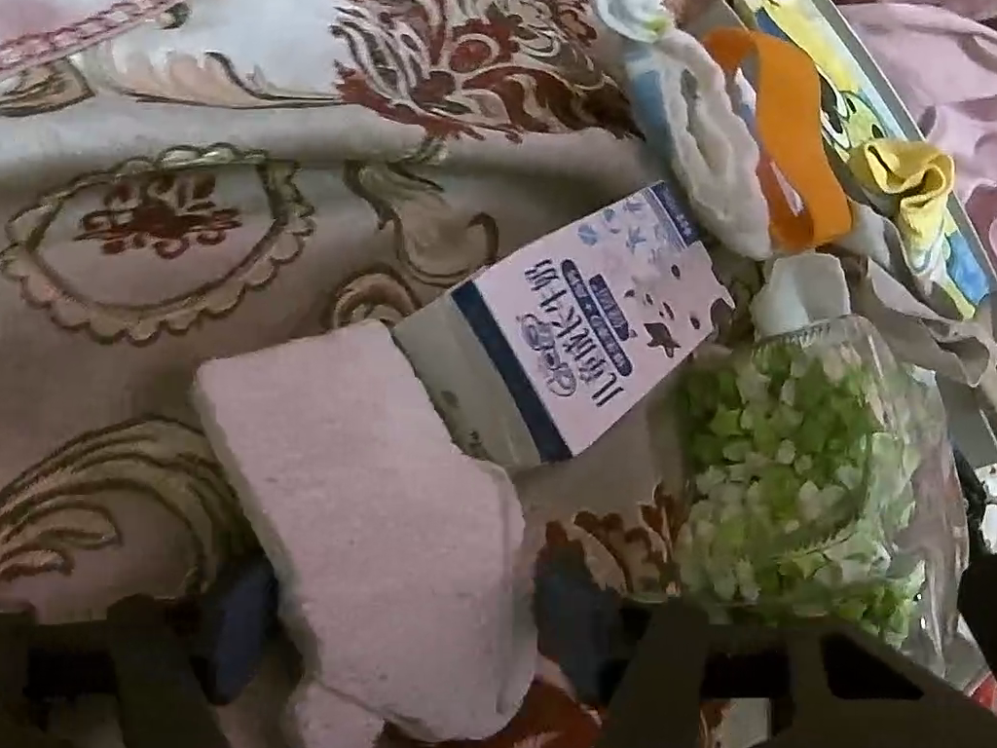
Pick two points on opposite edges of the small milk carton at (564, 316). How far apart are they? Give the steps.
True size ≈ 5.3 cm
Edge pixels: (524, 246), (622, 419)
Apparent size = √((622 - 524)² + (419 - 246)²) = 199 px
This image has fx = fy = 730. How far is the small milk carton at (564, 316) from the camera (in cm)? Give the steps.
Depth = focal length × true size / apparent size = 730 × 5.3 / 199 = 19.4 cm
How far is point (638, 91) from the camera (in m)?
0.266
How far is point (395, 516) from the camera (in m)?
0.137
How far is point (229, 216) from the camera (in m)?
0.170
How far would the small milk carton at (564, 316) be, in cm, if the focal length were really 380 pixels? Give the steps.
Depth = focal length × true size / apparent size = 380 × 5.3 / 199 = 10.1 cm
